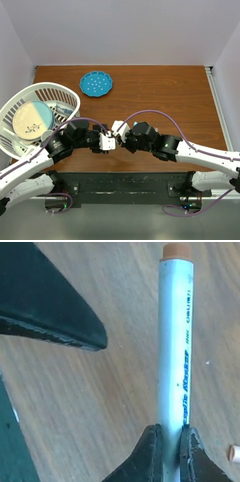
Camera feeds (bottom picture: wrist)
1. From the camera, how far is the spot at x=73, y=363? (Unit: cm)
Estimated at 30.4 centimeters.
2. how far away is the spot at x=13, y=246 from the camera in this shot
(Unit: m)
Close to 0.126 meters.
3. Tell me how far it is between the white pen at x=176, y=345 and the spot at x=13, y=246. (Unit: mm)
It's about 63 millimeters.
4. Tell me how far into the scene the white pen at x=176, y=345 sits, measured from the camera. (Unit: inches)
About 5.5 inches.
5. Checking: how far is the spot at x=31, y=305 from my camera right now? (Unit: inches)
4.7 inches, roughly.
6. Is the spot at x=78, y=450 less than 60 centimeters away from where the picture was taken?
yes
